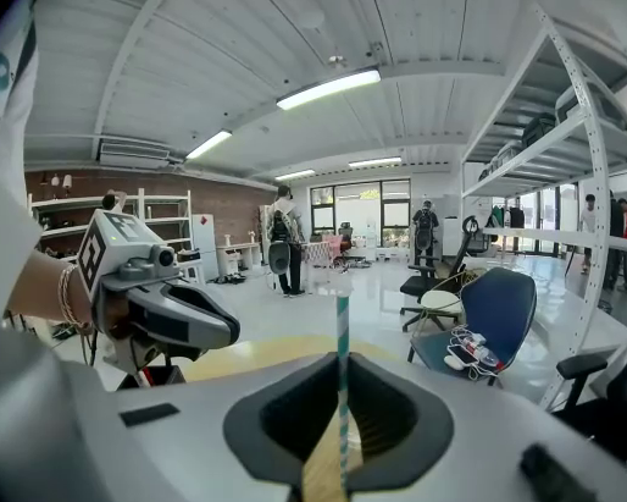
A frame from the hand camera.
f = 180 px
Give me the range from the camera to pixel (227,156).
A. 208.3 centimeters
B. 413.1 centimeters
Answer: B.
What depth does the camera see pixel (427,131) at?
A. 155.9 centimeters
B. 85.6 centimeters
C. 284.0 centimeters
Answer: C.
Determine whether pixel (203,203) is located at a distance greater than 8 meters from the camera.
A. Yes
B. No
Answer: B.
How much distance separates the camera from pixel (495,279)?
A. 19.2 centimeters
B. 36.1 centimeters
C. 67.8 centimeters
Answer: C.
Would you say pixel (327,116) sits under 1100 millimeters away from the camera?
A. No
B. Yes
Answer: A.
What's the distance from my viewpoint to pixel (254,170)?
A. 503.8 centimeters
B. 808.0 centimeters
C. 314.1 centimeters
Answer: A.
